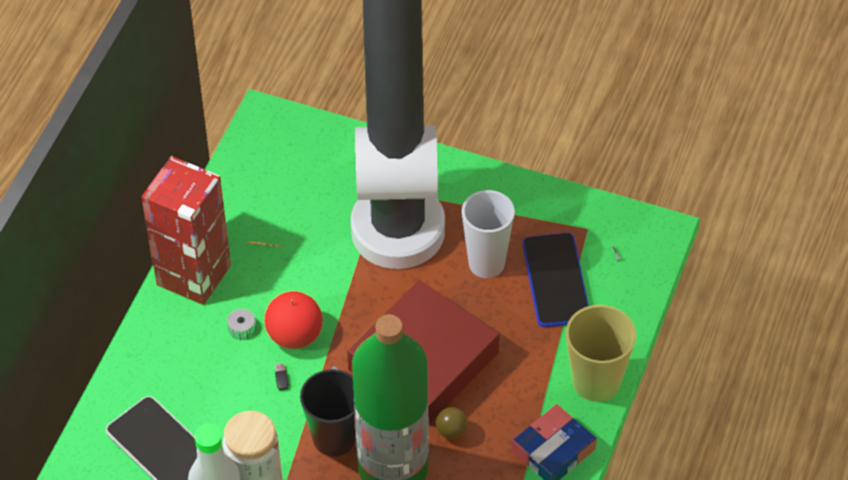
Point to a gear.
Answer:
(241, 324)

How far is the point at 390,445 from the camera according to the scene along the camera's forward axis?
2.867 meters

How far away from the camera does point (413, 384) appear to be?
2.782 m

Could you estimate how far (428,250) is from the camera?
3159 millimetres

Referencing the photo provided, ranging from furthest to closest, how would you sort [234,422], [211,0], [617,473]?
[211,0] > [617,473] > [234,422]

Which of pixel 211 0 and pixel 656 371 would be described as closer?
pixel 656 371

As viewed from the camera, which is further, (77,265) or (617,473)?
(617,473)

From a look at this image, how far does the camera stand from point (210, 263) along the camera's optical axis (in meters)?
3.104

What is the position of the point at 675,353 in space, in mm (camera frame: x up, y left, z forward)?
(-198, -440, 4205)

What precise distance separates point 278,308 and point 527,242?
1.171 feet

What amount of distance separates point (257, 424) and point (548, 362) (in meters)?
0.426

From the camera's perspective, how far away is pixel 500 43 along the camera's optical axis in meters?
4.633

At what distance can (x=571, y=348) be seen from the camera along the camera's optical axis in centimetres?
296.6

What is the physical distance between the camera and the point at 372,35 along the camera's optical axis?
2.940 m

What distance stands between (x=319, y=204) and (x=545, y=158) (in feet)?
4.216

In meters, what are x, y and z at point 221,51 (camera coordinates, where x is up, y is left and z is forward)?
(0.362, 0.389, 4.625)

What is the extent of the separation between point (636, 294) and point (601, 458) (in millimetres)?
256

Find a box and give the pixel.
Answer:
(554, 444)

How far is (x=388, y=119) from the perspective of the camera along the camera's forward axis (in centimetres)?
300.3
